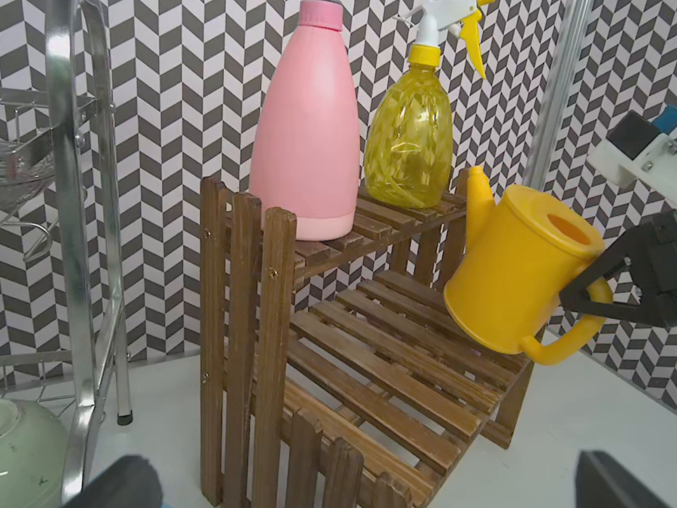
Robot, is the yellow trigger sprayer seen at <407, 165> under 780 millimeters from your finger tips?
Yes

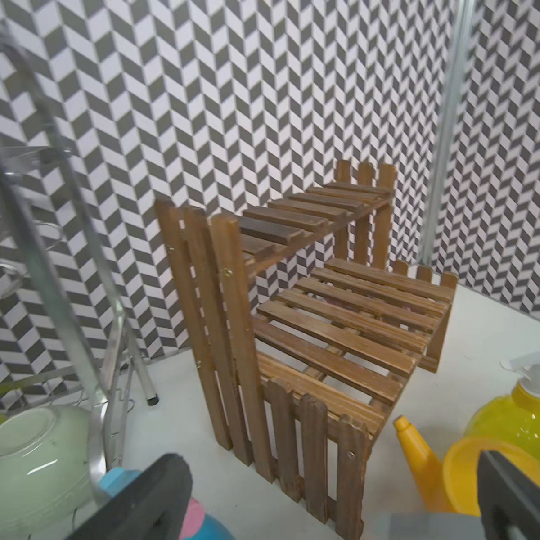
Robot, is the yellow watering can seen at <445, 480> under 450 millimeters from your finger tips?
Yes

